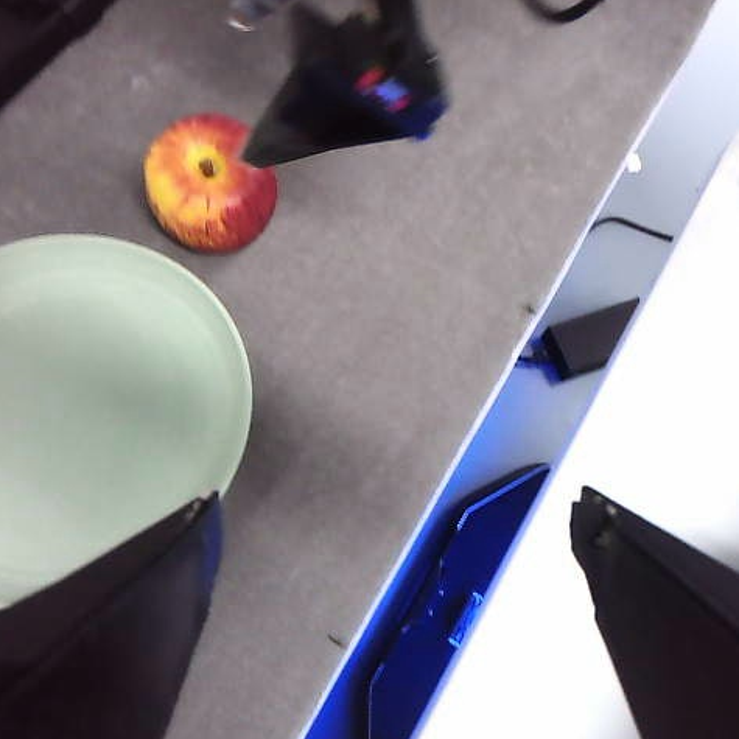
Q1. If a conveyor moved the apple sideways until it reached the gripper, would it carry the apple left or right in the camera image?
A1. right

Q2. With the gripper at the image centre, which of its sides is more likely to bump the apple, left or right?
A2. left

